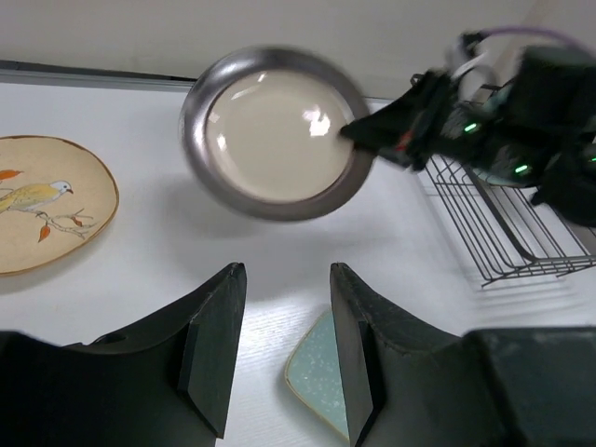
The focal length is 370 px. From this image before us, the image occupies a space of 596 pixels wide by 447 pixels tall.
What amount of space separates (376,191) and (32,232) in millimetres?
485

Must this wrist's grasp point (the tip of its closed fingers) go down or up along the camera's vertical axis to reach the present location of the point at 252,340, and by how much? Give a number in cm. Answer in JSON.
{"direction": "down", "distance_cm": 11.0}

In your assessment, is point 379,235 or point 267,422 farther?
point 379,235

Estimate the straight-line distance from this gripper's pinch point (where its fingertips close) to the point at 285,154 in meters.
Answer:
0.28

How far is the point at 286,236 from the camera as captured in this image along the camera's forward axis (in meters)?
0.51

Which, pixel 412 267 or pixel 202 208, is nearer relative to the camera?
pixel 202 208

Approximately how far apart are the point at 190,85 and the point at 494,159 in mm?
521

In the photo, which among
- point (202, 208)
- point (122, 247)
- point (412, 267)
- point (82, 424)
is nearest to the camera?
point (82, 424)

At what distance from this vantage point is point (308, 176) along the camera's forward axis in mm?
410

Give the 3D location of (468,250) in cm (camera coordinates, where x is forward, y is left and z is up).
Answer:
(60.3, -28.0, -3.5)

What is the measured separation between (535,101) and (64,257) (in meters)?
0.49

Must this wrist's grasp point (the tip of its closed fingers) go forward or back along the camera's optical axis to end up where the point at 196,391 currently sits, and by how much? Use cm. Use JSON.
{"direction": "back", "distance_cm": 6.9}

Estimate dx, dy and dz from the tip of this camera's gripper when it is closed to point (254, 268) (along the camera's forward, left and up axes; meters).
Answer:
(0.317, 0.053, -0.034)

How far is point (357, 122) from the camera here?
0.41m

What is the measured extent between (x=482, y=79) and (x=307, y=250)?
0.955 ft

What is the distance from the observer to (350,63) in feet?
2.45

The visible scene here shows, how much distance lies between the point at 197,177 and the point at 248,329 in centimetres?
18.0

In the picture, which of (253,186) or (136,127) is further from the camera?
(136,127)

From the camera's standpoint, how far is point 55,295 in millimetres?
378

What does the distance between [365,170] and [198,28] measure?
1.333 feet

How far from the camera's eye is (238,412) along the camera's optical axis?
1.200 feet

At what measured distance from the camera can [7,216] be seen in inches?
15.79

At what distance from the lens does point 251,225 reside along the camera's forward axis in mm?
503

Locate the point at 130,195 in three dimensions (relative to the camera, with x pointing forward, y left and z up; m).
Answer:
(0.477, 0.223, 0.044)

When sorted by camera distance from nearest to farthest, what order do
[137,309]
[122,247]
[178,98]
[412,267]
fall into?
[137,309], [122,247], [412,267], [178,98]

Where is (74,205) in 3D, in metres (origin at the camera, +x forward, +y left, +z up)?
(0.432, 0.272, 0.028)

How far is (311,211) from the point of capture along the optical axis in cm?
39.5
